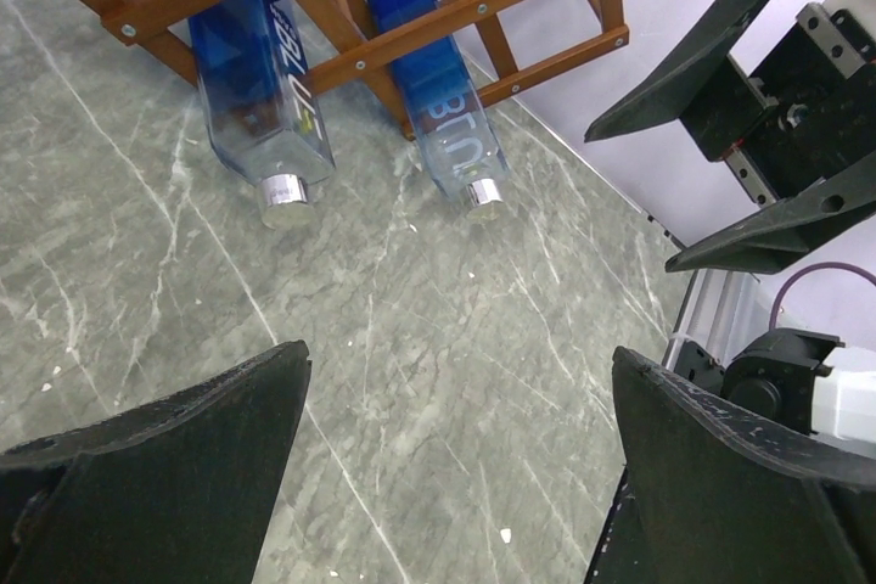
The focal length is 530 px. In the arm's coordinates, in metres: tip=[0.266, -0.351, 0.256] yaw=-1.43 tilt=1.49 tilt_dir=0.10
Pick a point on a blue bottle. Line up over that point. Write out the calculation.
Blue bottle: at (268, 139)
Where the gripper would land: (298, 513)
Error right in the picture ≈ -0.077 m
Error up in the picture ≈ 0.193 m
Picture right, in the arm's axes = (cos(yaw), sin(yaw)) = (cos(-1.43), sin(-1.43)) = (0.140, -0.990)
Picture up, in the arm's axes = (-sin(yaw), cos(yaw)) = (0.990, 0.140)
Move = error right × picture right + error up × picture up = -0.077 × (0.140, -0.990) + 0.193 × (0.990, 0.140) = (0.180, 0.103) m
New position = tip + move = (0.266, -0.351) + (0.180, 0.103) = (0.446, -0.248) m
Length of the move = √(0.180² + 0.103²) = 0.207 m
Lined up to begin with (within 0.02 m)? 0.207 ≥ 0.02, so no
